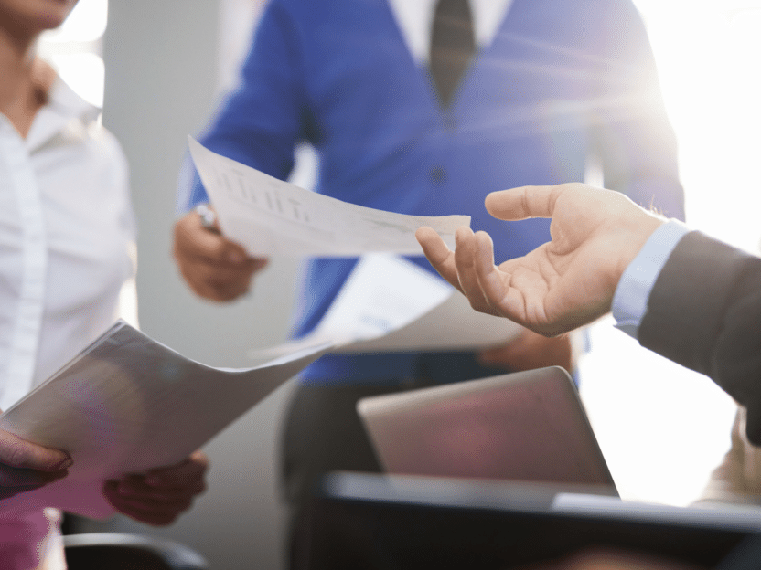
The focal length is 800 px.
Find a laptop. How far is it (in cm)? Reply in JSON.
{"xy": [491, 431], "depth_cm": 78.1}
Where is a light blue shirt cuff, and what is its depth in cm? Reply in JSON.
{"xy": [644, 275], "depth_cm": 63.7}
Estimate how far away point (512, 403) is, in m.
0.737
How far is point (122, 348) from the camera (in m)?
0.658
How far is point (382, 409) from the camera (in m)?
0.904
